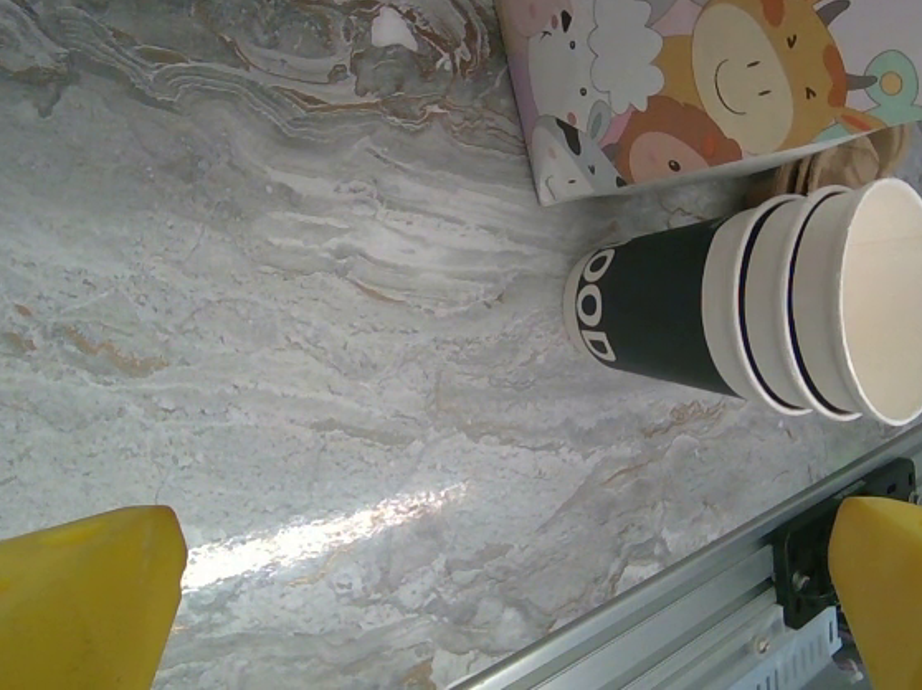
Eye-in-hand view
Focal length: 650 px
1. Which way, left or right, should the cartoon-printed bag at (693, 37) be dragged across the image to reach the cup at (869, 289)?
Right
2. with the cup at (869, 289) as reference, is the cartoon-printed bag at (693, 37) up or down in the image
Up
